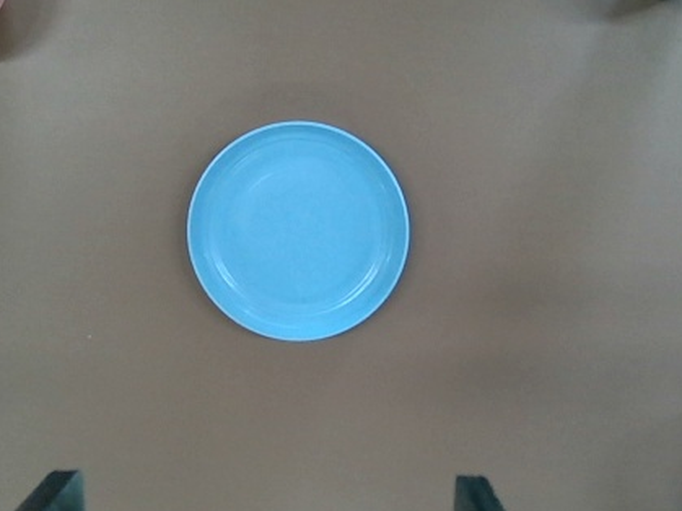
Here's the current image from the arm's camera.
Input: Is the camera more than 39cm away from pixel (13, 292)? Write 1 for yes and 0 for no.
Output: 1
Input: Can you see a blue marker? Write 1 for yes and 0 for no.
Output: 0
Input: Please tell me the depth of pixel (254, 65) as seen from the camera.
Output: 56.1cm
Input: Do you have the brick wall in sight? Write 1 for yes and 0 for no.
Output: 0
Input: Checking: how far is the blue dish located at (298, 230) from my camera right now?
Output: 58.4cm
